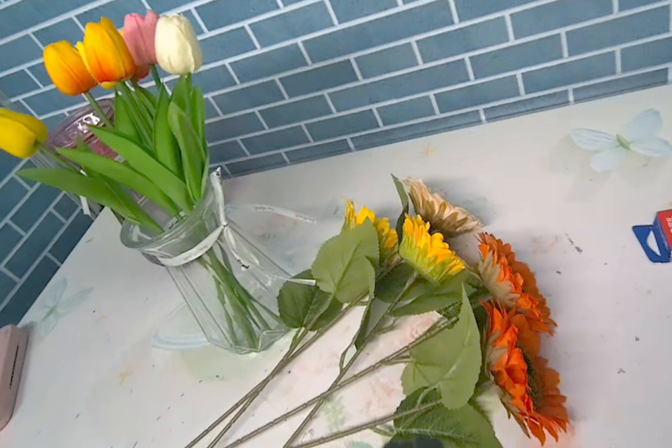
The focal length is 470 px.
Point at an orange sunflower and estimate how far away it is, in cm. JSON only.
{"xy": [509, 277], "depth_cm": 40.0}
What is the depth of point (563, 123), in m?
0.619
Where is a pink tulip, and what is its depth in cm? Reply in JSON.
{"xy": [138, 25], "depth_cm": 40.2}
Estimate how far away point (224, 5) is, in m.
0.642
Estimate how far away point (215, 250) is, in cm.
46.1
